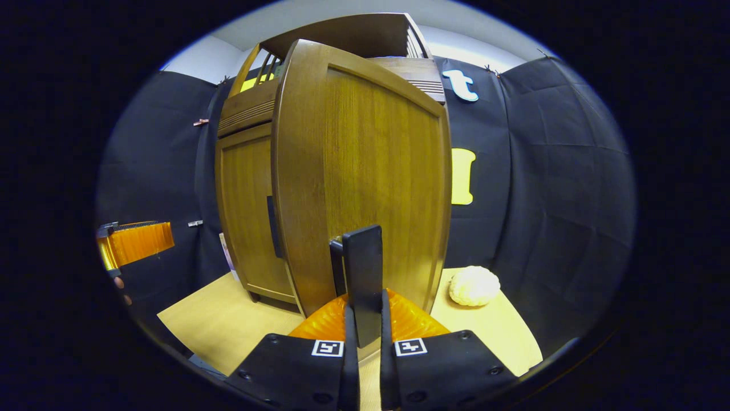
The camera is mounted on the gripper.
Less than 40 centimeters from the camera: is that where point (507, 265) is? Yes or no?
no

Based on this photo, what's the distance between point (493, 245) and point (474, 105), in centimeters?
Best guess: 86.6 centimeters.

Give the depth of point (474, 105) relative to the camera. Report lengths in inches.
About 26.6 inches from the camera.

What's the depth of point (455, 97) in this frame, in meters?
Roughly 0.678 meters.

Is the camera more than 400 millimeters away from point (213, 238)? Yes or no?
yes

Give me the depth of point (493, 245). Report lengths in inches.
Point (493, 245) sits about 32.4 inches away.

